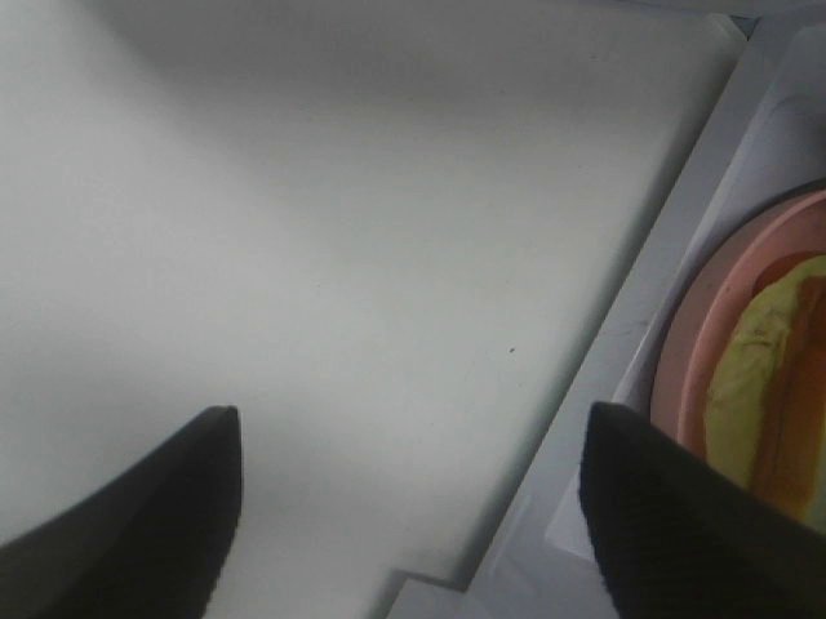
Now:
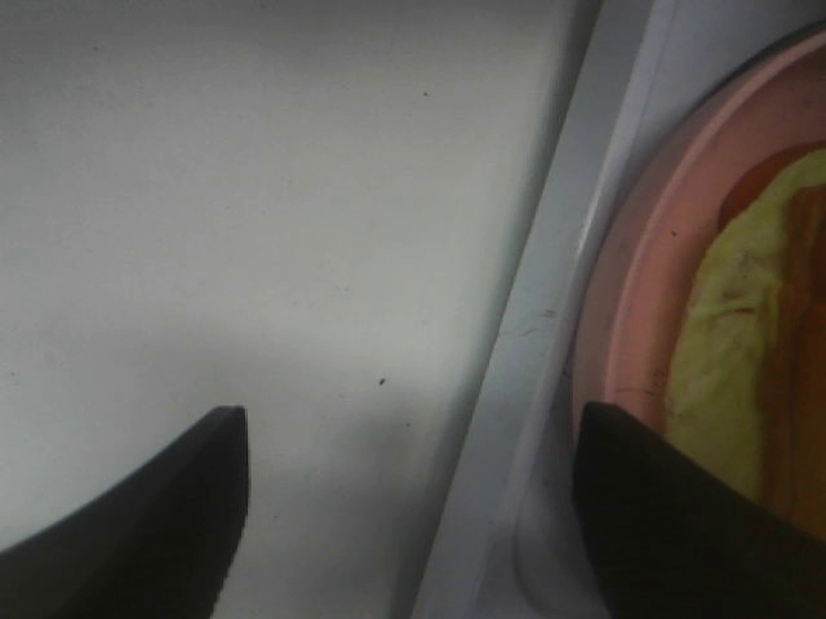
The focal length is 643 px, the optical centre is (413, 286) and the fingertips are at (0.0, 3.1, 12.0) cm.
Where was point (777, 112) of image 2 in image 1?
[802, 228]
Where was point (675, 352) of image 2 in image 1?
[719, 362]
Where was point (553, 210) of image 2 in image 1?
[651, 258]
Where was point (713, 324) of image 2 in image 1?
[744, 348]
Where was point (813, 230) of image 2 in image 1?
[814, 301]
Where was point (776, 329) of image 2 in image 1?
[782, 359]
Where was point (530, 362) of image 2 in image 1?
[624, 352]
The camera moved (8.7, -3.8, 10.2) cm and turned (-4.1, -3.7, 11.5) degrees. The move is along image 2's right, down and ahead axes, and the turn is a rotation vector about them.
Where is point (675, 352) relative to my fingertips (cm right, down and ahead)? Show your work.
Same point in image 1: (719, 362)
Lens distortion: small
With the camera's turn undone = (719, 362) rotated by (4.1, 3.7, -11.5) degrees = (775, 249)
Shift in y = 249 - 352 = -103 px
Pixels from centre = 249 - 286 = -37 px
Depth = (focal length * move down - pixels from centre * move ahead) / shift = (643 * (-3.8) - (-37) * 10.2) / (-103) = (-2443.4 - (-377.4)) / (-103) = -2066 / (-103) = 20.1 cm
Right of the camera = (x - centre x) * depth / focal length = (675 - 413) * 20.1 / 643 = 8.2 cm
Down from the camera = (y - centre y) * depth / focal length = (352 - 286) * 20.1 / 643 = 2.1 cm
From the fingertips = (right, down, depth) - fingertips = (8.2, 2.1, 20.1) - (0.0, 3.1, 12.0) = (8.2, -1.0, 8.1) cm
Is that point where the fingertips would close? no
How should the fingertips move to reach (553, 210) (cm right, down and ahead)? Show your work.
Same point in image 1: (651, 258)
Lens distortion: small
With the camera's turn undone = (651, 258) rotated by (4.1, 3.7, -11.5) degrees = (686, 158)
Shift in x = 686 - 553 = 133 px
Pixels from centre = 686 - 413 = 273 px
Depth = (focal length * move right - pixels from centre * move ahead) / shift = (643 * 8.7 - 273 * 10.2) / 133 = (5594.1 - 2784.6) / 133 = 2809.5 / 133 = 21.1 cm
Right of the camera = (x - centre x) * depth / focal length = (553 - 413) * 21.1 / 643 = 4.6 cm
Down from the camera = (y - centre y) * depth / focal length = (210 - 286) * 21.1 / 643 = -2.5 cm
From the fingertips = (right, down, depth) - fingertips = (4.6, -2.5, 21.1) - (0.0, 3.1, 12.0) = (4.6, -5.6, 9.1) cm
Is that point where the fingertips would close? no
